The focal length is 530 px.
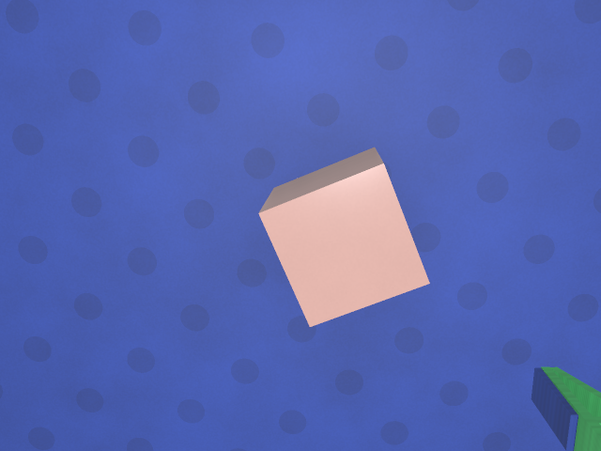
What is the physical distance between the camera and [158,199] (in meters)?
0.198

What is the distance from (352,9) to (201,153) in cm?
7.2

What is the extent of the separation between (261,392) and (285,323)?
32 mm

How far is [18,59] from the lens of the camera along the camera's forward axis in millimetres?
188

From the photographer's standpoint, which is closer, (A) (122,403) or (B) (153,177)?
(B) (153,177)

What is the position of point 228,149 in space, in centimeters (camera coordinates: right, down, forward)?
(-2.6, -2.7, 19.2)

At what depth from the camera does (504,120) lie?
7.17 inches

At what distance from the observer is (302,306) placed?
0.163 metres

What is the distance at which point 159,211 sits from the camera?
0.654 ft

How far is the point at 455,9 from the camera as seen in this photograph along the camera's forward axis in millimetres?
174

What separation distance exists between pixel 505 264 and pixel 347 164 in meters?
0.073

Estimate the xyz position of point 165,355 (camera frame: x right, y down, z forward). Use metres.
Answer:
(-0.054, 0.052, 0.215)

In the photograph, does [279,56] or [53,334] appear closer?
[279,56]

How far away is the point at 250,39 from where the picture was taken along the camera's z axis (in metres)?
0.181

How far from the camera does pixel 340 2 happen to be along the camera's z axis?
0.176 metres

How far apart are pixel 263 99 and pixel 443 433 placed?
0.150 m

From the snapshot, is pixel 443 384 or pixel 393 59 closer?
pixel 393 59
